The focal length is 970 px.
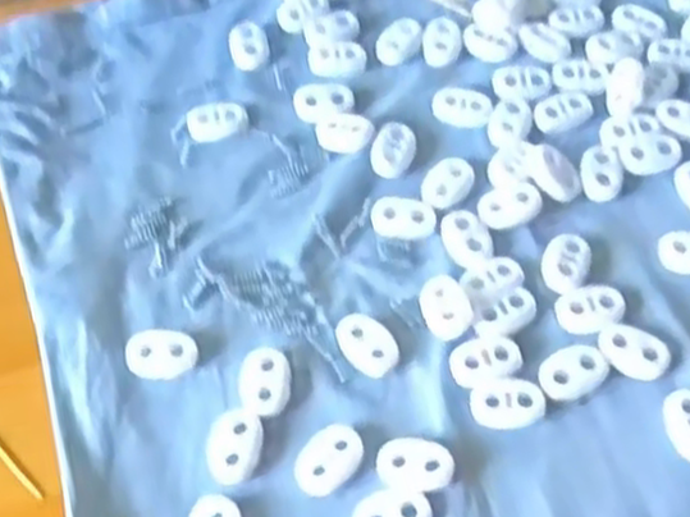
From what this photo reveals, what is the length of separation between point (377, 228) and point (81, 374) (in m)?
0.110

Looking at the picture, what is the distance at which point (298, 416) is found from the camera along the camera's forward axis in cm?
30.5

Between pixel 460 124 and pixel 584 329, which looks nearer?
pixel 584 329

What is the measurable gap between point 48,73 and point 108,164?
5.6 cm

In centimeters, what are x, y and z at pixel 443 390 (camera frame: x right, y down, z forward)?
(3.1, 4.2, 30.5)

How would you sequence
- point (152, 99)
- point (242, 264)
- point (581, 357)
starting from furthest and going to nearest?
point (152, 99)
point (242, 264)
point (581, 357)

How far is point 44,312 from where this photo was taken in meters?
0.331

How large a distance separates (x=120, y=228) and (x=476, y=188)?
128 mm

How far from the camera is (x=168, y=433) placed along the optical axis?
307 mm

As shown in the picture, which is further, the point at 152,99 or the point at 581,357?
the point at 152,99

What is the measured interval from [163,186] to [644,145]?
0.579 feet

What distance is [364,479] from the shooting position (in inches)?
11.45

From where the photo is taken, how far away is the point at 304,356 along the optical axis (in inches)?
12.44

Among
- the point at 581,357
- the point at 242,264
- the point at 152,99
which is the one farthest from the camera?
the point at 152,99

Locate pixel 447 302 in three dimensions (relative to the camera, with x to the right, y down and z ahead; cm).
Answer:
(3.3, 1.4, 31.6)

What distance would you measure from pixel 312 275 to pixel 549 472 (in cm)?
10.2

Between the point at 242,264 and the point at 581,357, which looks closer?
the point at 581,357

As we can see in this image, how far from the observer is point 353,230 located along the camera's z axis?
34.2 cm

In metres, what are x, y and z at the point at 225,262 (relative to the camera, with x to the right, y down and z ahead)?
(-0.041, 0.002, 0.340)

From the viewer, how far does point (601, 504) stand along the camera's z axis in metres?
0.284

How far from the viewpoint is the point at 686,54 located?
0.374 metres

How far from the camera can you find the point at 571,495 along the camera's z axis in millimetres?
286

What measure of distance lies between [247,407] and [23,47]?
7.51 inches
